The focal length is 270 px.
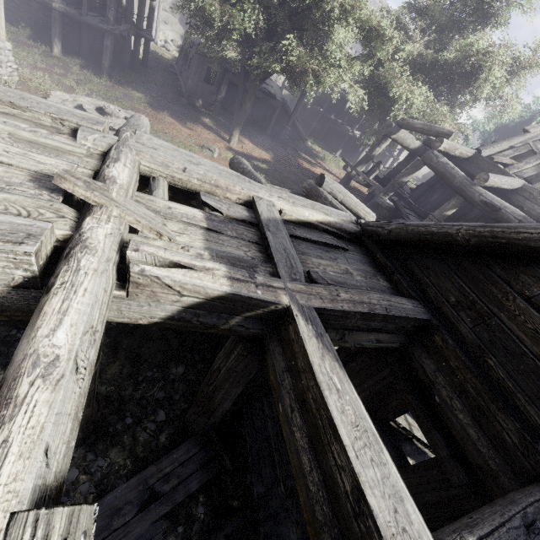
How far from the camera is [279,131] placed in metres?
24.7

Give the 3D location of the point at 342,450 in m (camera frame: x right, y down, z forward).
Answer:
(0.52, 1.28, 1.91)

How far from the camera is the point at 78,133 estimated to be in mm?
3293

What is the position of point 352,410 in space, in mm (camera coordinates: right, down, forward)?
(662, 1130, 2172)

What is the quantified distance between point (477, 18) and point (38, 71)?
69.3 feet

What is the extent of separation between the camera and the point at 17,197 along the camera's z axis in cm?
230

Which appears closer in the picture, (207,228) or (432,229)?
(207,228)

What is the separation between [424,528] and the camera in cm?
172

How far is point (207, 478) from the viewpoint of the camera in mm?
4770

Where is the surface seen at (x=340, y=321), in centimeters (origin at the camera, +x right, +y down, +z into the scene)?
(89, 65, 340)

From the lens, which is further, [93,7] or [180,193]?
[93,7]

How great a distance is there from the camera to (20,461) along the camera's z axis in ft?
3.80

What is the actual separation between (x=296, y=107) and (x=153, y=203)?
22.0m

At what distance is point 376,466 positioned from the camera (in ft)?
6.24

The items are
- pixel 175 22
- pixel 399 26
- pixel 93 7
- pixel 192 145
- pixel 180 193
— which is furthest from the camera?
pixel 175 22

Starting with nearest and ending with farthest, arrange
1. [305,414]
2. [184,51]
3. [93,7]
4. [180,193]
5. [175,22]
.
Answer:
1. [305,414]
2. [180,193]
3. [93,7]
4. [184,51]
5. [175,22]

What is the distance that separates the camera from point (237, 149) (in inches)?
650

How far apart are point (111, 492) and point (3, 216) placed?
440 cm

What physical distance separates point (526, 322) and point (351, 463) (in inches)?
114

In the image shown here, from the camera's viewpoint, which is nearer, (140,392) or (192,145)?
(140,392)

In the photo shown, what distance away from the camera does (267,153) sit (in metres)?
18.6

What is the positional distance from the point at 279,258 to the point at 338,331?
1.24 m

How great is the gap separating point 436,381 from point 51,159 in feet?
18.0
